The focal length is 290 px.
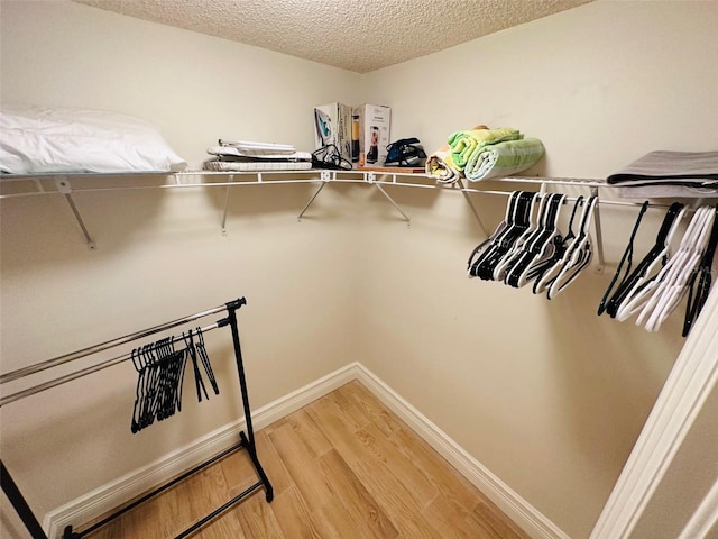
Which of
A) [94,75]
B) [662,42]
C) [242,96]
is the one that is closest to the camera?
[662,42]

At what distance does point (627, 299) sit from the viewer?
0.79m

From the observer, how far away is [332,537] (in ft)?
4.60

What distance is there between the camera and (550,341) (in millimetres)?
1233

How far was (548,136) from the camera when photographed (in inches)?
43.8

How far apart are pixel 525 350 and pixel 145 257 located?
1.76 meters

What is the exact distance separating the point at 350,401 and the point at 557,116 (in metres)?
2.05

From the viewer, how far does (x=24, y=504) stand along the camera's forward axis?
1.01 metres

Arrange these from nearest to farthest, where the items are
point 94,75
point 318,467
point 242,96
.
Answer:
point 94,75
point 242,96
point 318,467

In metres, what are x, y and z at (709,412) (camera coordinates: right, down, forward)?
(0.57, 0.23, 0.47)

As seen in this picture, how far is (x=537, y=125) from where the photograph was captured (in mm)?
1133

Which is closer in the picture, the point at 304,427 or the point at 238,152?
the point at 238,152

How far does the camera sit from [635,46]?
0.89 meters

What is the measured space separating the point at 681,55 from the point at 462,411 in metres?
1.67

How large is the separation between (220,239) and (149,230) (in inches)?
11.8

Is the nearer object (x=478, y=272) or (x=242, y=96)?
(x=478, y=272)

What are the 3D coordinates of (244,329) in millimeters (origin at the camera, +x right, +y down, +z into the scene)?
(-672, 351, 1718)

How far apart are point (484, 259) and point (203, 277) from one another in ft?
4.35

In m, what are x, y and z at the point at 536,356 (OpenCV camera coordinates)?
(0.78, 0.38, 1.29)

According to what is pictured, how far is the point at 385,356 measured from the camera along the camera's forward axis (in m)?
2.12

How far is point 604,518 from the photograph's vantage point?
70cm

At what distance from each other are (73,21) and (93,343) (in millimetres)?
1221

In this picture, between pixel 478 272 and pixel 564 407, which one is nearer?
pixel 478 272
